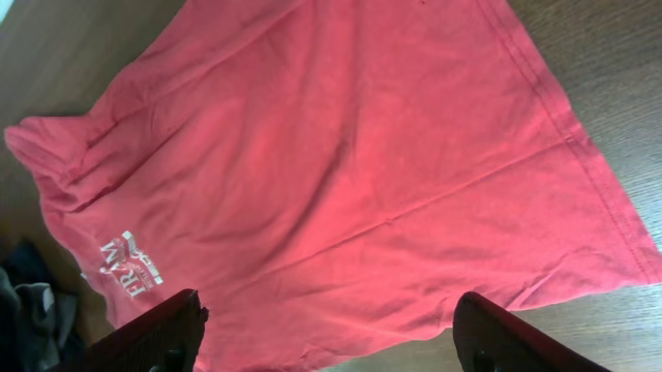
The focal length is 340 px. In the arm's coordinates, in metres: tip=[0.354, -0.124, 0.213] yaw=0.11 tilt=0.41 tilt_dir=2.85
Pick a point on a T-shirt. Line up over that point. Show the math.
T-shirt: at (332, 165)
Going straight down, the gripper lands at: (423, 161)
Offset right in the image ≈ -0.086 m
Offset up in the image ≈ -0.012 m
Image right, in the arm's axes = (cos(yaw), sin(yaw)) = (cos(0.11), sin(0.11)) = (0.994, 0.110)
Image up, in the arm's axes = (-sin(yaw), cos(yaw)) = (-0.110, 0.994)
Move = offset right × image right + offset up × image up = -0.086 × (0.994, 0.110) + (-0.012) × (-0.110, 0.994) = (-0.084, -0.021) m
Goal = tip + move = (0.354, -0.124) + (-0.084, -0.021) = (0.270, -0.145) m
Distance to move = √((-0.084)² + (-0.021)²) = 0.087 m
Lined up to begin with (within 0.02 m)? 0.087 ≥ 0.02, so no
